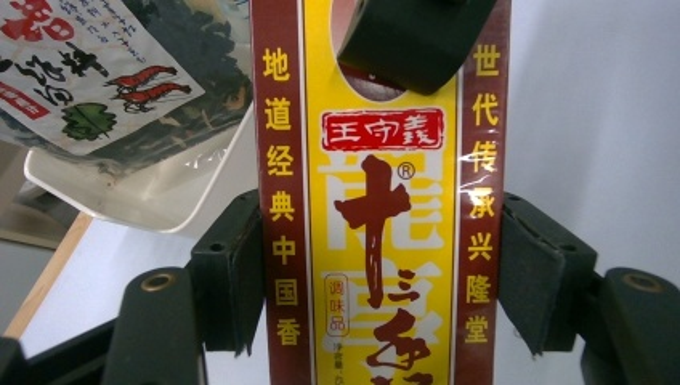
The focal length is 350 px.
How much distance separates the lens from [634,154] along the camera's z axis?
174 mm

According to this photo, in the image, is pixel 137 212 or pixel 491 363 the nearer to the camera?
pixel 491 363

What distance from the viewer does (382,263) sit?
7.7 centimetres

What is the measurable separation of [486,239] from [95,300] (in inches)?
13.49

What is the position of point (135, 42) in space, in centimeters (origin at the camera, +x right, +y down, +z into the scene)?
(-11.3, -8.3, 19.2)

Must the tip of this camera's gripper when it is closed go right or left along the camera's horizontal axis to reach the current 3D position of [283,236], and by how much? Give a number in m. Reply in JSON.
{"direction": "left", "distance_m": 0.023}

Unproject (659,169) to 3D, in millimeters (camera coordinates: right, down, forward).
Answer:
(156, -11, 167)

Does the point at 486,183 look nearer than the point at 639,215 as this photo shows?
Yes

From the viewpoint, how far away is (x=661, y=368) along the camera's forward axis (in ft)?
0.142

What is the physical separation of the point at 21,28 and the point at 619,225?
1.014 ft

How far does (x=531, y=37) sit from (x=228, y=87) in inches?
7.94

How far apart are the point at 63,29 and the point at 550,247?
0.233 meters

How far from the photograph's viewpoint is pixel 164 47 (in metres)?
0.200

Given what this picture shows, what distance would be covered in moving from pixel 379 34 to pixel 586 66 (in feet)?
0.665

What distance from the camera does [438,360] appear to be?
0.264 feet

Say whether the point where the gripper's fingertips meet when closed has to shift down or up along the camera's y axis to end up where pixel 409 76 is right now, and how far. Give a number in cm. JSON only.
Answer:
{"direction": "up", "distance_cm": 2.8}

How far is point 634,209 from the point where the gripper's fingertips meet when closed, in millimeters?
142

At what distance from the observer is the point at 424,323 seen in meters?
0.079

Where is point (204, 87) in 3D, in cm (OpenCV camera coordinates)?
(-8.9, -6.9, 22.9)

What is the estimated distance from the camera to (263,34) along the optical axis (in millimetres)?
72

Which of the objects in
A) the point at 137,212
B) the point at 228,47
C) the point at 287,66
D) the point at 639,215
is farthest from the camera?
the point at 137,212

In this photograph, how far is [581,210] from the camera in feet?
0.573

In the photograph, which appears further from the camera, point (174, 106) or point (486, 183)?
point (174, 106)

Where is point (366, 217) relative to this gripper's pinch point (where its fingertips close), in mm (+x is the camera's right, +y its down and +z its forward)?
(-5, -1, -37)

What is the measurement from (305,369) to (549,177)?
169 millimetres

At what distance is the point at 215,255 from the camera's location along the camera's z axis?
0.197 ft

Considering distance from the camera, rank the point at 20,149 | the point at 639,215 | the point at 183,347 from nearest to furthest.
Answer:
1. the point at 183,347
2. the point at 639,215
3. the point at 20,149
